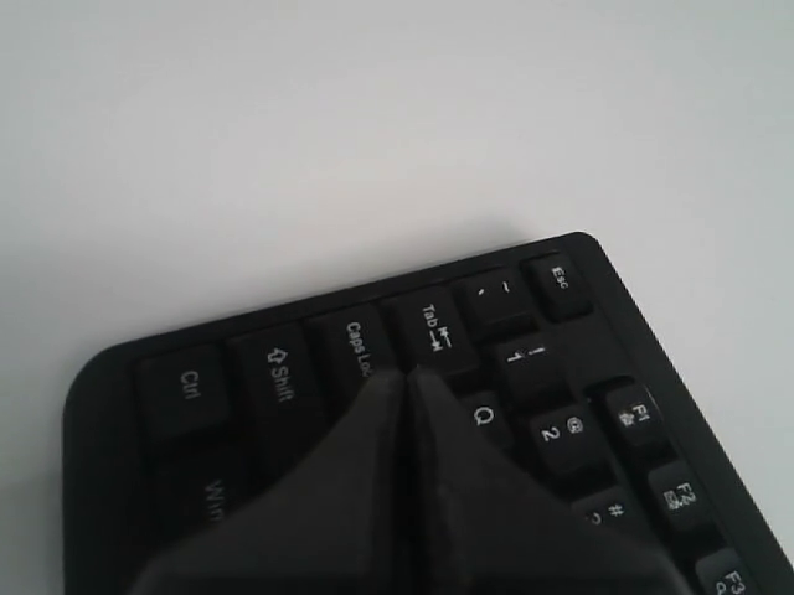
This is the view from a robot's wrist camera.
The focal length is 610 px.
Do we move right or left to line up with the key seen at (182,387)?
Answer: left
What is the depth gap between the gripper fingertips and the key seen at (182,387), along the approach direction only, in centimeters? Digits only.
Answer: 1.3
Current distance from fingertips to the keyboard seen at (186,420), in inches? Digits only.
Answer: 1.8
